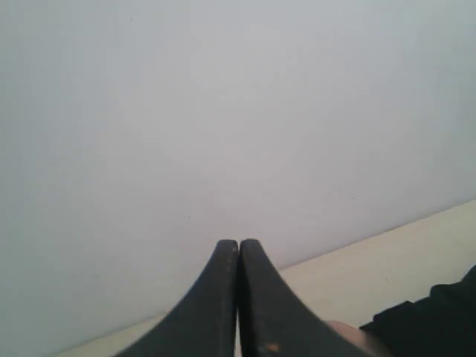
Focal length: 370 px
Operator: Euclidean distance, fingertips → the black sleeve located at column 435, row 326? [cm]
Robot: 27.6 cm.
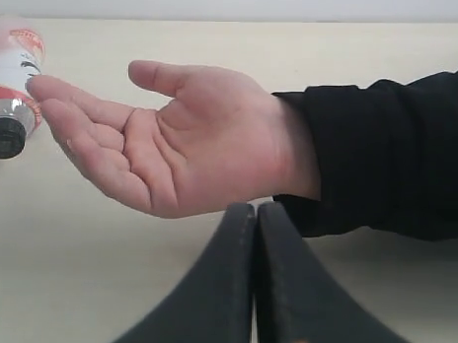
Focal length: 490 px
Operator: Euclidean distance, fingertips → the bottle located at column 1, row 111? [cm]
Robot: 34.3 cm.
